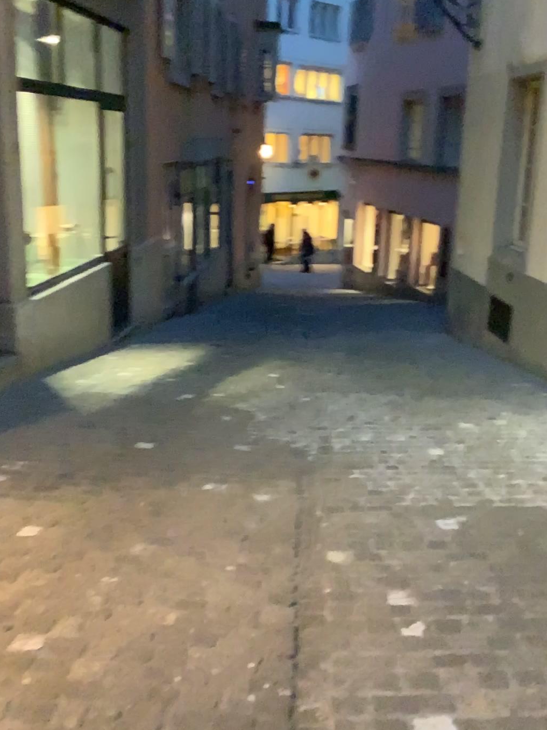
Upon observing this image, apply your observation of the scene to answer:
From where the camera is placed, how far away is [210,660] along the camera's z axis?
8.04 ft

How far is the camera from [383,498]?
3.95m

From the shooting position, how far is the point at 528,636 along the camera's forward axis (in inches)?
104

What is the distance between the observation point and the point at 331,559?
3.24 meters

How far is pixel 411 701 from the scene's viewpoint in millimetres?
2300

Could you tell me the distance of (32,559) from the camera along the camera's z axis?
3.08 m

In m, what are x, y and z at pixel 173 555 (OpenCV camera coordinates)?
(-0.37, 0.71, 3.18)

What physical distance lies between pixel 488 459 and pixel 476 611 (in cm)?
188

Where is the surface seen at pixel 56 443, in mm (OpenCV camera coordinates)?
(-1167, 419, 4633)

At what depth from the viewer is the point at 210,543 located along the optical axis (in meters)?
3.33

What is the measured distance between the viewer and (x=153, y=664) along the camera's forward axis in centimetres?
241

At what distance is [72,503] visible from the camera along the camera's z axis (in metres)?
3.69

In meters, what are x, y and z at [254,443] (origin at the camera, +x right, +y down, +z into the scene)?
(-0.11, 0.45, 4.89)
